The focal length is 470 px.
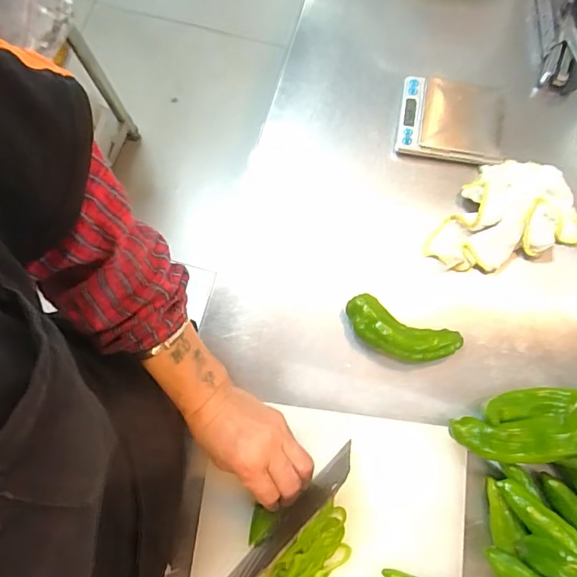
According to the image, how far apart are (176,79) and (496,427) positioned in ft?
4.86

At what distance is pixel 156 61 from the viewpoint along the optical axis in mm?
1554

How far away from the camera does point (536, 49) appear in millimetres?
602

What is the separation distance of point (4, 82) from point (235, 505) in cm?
41.9

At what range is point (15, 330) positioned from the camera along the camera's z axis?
204 millimetres

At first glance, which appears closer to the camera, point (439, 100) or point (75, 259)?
point (75, 259)

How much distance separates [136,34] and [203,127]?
377 mm

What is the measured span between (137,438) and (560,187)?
537 millimetres

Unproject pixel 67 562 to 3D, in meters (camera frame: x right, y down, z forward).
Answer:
(-0.104, 0.129, 0.221)

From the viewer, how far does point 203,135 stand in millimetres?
1564

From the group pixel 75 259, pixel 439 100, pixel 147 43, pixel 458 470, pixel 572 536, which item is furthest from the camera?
pixel 147 43

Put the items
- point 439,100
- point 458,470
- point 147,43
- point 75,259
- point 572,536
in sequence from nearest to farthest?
point 75,259
point 572,536
point 458,470
point 439,100
point 147,43

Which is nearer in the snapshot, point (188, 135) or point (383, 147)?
point (383, 147)

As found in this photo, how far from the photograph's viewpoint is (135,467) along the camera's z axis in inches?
14.04

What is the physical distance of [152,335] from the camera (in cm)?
37.0

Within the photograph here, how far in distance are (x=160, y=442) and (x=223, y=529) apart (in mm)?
144

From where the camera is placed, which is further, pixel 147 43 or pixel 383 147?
pixel 147 43

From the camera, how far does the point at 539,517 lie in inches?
16.94

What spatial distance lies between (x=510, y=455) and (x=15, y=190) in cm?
46.7

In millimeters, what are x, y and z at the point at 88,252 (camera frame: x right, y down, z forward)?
(-135, -24, 317)

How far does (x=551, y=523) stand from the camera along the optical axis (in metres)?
0.43

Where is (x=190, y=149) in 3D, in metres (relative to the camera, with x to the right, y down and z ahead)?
(-0.331, -0.469, 1.582)

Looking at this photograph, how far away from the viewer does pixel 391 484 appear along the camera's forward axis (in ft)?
1.60
